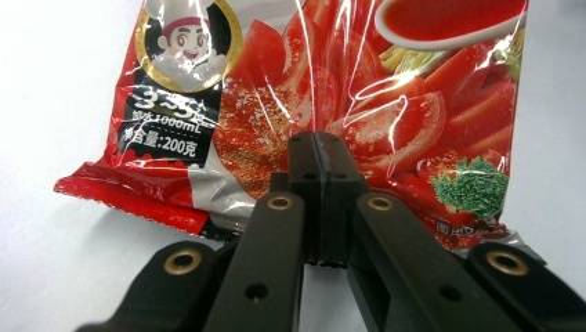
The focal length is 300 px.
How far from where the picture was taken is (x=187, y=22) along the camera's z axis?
97 mm

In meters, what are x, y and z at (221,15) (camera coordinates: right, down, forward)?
(-0.023, -0.049, 0.098)

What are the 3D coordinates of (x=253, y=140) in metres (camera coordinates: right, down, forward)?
(-0.013, -0.009, 0.099)

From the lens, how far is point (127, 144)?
96mm

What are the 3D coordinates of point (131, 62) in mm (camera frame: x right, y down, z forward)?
(-53, -34, 98)

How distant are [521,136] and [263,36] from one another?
0.406 ft

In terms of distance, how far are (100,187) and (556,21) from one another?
0.250 m

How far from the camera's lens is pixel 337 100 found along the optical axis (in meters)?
0.099

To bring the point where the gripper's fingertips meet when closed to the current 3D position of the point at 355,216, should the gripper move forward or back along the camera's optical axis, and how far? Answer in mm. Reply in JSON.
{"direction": "back", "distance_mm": 38}

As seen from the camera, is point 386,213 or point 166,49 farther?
point 166,49

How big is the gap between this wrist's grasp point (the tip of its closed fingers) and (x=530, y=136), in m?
0.103

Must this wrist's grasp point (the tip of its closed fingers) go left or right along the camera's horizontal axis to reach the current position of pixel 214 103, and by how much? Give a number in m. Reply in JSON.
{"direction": "left", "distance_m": 0.035}

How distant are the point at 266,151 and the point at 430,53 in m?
0.060

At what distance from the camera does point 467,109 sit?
8.8 centimetres

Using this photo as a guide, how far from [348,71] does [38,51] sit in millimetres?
194

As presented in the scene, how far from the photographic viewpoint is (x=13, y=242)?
11.7 cm

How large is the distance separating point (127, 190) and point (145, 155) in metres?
0.013

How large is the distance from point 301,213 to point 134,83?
0.232 feet

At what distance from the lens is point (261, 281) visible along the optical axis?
52 mm

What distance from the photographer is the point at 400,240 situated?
0.061 meters

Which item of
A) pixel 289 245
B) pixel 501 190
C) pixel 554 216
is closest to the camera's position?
pixel 289 245

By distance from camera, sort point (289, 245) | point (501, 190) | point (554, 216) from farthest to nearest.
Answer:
1. point (554, 216)
2. point (501, 190)
3. point (289, 245)

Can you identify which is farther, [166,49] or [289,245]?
[166,49]

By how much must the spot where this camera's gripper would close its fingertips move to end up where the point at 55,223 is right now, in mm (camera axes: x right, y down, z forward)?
(-107, 21, 10)

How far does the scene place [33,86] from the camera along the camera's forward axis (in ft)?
0.537

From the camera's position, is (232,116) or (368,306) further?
(232,116)

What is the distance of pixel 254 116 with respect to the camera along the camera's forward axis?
10.0 centimetres
